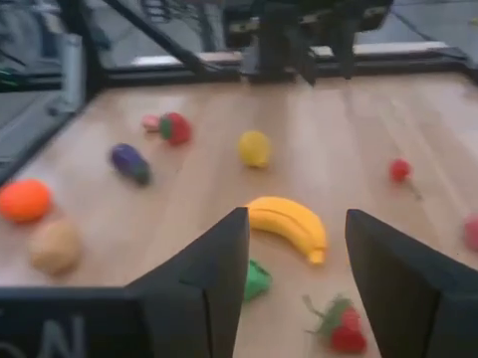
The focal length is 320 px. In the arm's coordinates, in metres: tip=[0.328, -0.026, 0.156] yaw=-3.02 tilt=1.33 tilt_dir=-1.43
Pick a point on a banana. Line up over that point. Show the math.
Banana: pixel (290, 221)
Where the gripper would land: below the image
Offset right in the image ≈ 0.007 m
Offset up in the image ≈ 0.149 m
Image right, in the arm's axes = (cos(yaw), sin(yaw)) = (cos(-3.02), sin(-3.02)) = (-0.993, -0.121)
Image up, in the arm's axes = (-sin(yaw), cos(yaw)) = (0.121, -0.993)
Move = offset right * image right + offset up * image up = 0.007 * (-0.993, -0.121) + 0.149 * (0.121, -0.993) = (0.011, -0.149) m
Goal = tip + move = (0.328, -0.026) + (0.011, -0.149) = (0.339, -0.175) m
Distance to move = sqrt(0.011^2 + (-0.149)^2) = 0.149 m
Lined up before moving (within 0.02 m)? 0.149 >= 0.02, so no
